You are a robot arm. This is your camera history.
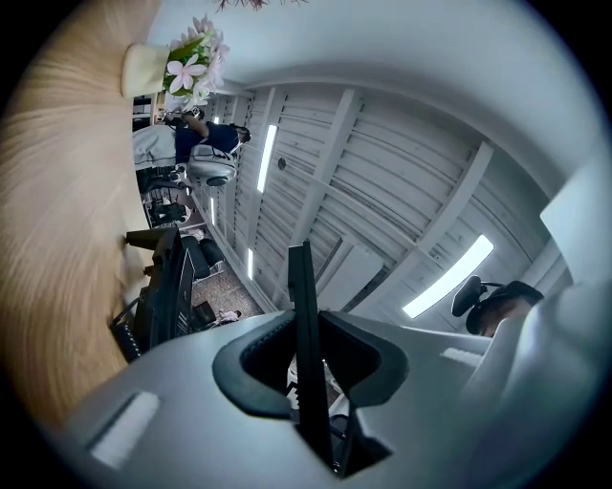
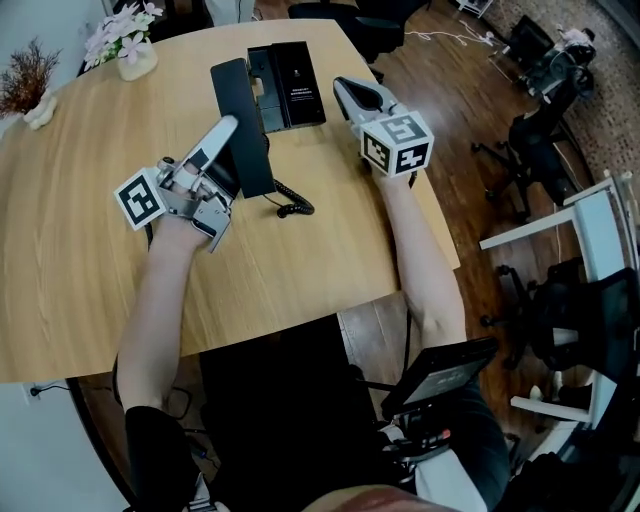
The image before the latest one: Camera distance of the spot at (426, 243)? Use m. ~1.4 m
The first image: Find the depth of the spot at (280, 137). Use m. ~2.7 m
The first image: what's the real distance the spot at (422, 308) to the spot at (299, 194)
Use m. ~2.7 m
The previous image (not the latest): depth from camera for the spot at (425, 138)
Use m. ~1.2 m
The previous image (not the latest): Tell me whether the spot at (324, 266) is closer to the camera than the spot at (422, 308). no
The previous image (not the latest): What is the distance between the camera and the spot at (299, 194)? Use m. ~2.8 m
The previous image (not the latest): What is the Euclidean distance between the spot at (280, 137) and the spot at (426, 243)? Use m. ~3.3 m
